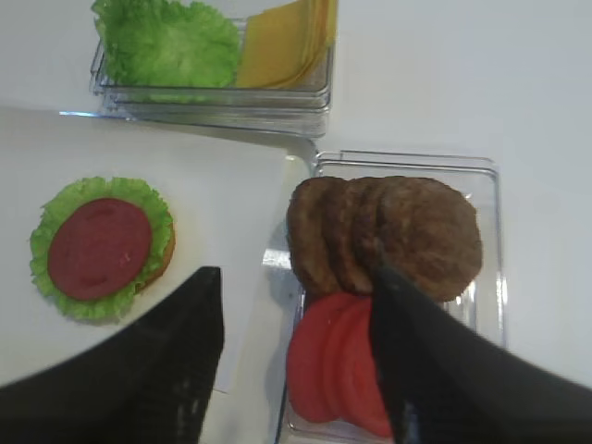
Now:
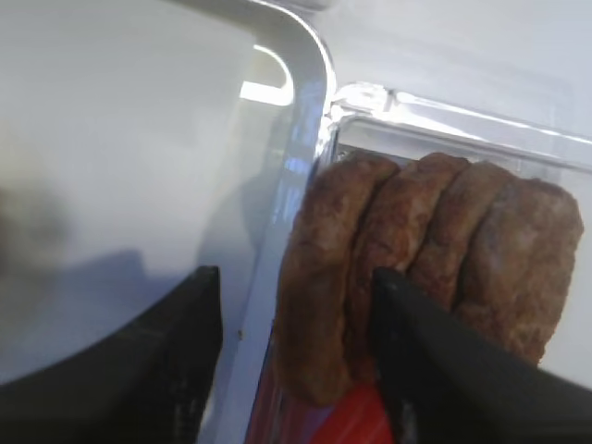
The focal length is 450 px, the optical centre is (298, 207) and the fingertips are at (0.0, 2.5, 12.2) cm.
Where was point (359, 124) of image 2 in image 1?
[328, 166]
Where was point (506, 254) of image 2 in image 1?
[392, 199]
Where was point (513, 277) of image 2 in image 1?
[399, 209]
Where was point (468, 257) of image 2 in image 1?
[378, 206]
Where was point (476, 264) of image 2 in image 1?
[380, 206]
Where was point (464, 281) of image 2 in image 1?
[377, 216]
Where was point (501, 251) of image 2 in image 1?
[390, 198]
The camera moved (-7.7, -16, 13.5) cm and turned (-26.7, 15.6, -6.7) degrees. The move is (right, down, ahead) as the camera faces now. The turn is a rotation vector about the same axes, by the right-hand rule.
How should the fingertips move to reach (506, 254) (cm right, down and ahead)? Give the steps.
Same point in image 1: (392, 199)
Lens distortion: small
With the camera's turn undone = (392, 199) rotated by (26.7, -15.6, 6.7) degrees = (284, -22)
Shift in y = -22 − 254 = -276 px
Pixels from centre = -22 − 207 = -229 px
Depth = (focal length × move down − pixels from centre × move ahead) / shift = (450 × (-16) − (-229) × 13.5) / (-276) = (-7200 − (-3091.5)) / (-276) = -4108.5 / (-276) = 14.9 cm
Right of the camera = (x − centre x) × depth / focal length = (506 − 298) × 14.9 / 450 = 6.9 cm
Down from the camera = (y − centre y) × depth / focal length = (254 − 207) × 14.9 / 450 = 1.6 cm
From the fingertips = (right, down, depth) − fingertips = (6.9, 1.6, 14.9) − (0.0, 2.5, 12.2) = (6.9, -0.9, 2.7) cm
Would the fingertips close on that exact spot? no
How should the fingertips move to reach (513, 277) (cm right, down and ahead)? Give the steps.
Same point in image 1: (399, 209)
Lens distortion: small
With the camera's turn undone = (399, 209) rotated by (26.7, -15.6, 6.7) degrees = (289, -9)
Shift in y = -9 − 277 = -286 px
Pixels from centre = -9 − 207 = -216 px
Depth = (focal length × move down − pixels from centre × move ahead) / shift = (450 × (-16) − (-216) × 13.5) / (-286) = (-7200 − (-2916)) / (-286) = -4284 / (-286) = 15.0 cm
Right of the camera = (x − centre x) × depth / focal length = (513 − 298) × 15.0 / 450 = 7.2 cm
Down from the camera = (y − centre y) × depth / focal length = (277 − 207) × 15.0 / 450 = 2.3 cm
From the fingertips = (right, down, depth) − fingertips = (7.2, 2.3, 15.0) − (0.0, 2.5, 12.2) = (7.2, -0.2, 2.8) cm
Would the fingertips close on that exact spot? no
